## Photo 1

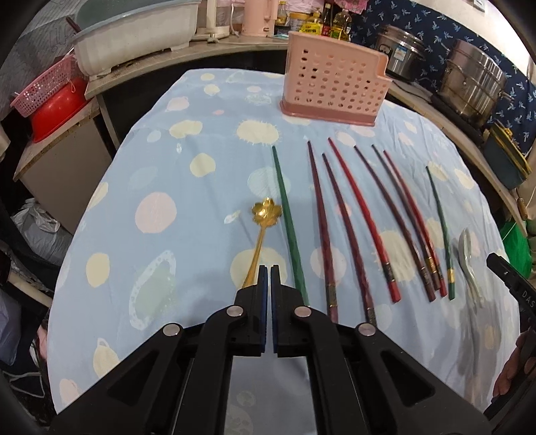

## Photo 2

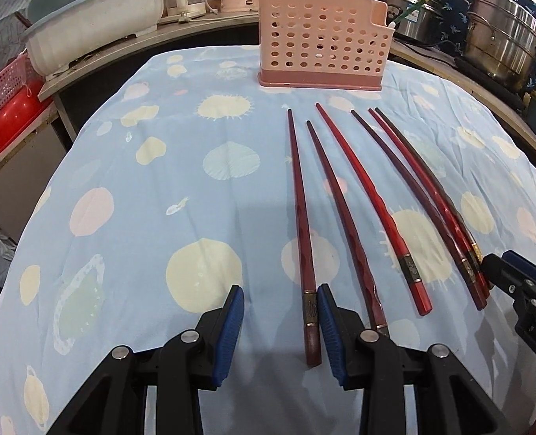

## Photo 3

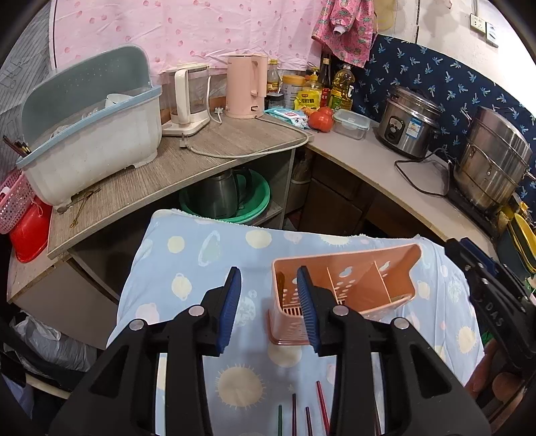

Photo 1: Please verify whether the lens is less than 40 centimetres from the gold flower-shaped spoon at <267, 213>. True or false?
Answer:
true
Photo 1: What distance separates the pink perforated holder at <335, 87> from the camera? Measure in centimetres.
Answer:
27.4 centimetres
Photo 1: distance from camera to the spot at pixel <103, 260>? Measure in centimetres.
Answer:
14.8 centimetres
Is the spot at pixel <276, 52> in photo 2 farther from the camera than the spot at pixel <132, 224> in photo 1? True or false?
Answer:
true
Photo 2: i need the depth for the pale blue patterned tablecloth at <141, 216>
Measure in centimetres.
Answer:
16.0 centimetres
